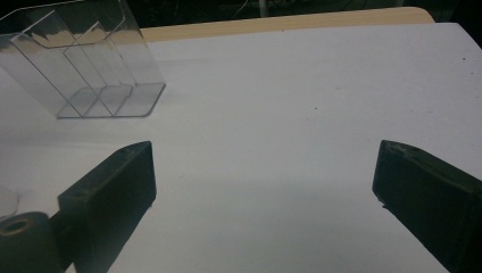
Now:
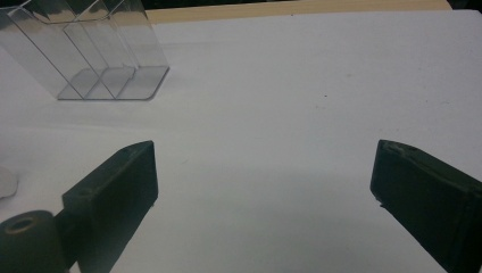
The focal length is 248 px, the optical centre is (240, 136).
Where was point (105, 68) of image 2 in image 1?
[103, 87]
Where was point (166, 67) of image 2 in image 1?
[162, 84]
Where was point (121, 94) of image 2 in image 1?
[118, 112]
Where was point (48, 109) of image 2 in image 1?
[47, 128]
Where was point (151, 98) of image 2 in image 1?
[148, 114]
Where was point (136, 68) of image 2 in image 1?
[133, 86]
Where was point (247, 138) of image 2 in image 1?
[241, 151]
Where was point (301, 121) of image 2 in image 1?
[293, 133]
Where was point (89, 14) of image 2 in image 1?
[87, 35]
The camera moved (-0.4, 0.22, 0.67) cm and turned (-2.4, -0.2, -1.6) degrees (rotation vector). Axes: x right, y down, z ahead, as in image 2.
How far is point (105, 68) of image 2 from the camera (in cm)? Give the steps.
Same point in image 1: (103, 87)
Lens distortion: small
Corrected for the turn = (103, 87) rotated by (2.4, 0.2, 1.6) degrees = (104, 72)
Shift in y = 72 - 68 = 4 px, too small to triangulate
Depth ≈ 22.7 cm
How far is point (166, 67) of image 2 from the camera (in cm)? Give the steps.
Same point in image 1: (162, 84)
Lens distortion: small
Corrected for the turn = (162, 84) rotated by (2.4, 0.2, 1.6) degrees = (164, 71)
Shift in y = 71 - 67 = 4 px, too small to triangulate
Depth ≈ 28.2 cm
